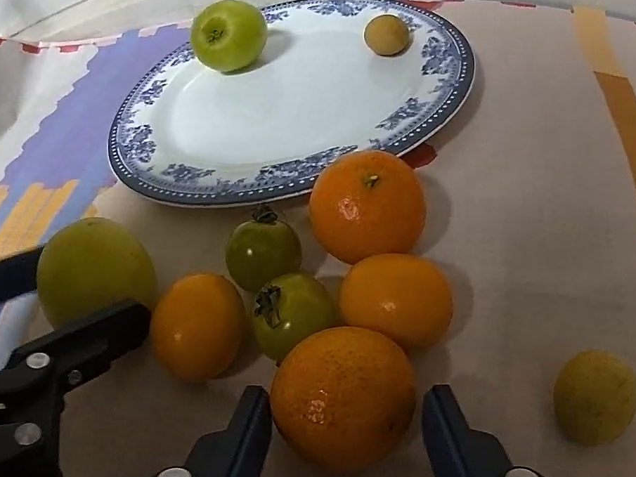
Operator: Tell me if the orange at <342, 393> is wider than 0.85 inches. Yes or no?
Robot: Yes
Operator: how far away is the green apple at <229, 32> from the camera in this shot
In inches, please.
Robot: Approximately 8.8 inches
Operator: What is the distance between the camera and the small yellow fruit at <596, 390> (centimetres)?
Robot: Approximately 10.4 centimetres
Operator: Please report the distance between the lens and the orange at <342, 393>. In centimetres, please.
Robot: Approximately 10.2 centimetres
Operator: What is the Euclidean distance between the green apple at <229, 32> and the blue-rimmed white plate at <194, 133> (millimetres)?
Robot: Approximately 69 millimetres
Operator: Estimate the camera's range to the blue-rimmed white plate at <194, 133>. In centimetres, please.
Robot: Approximately 22.5 centimetres
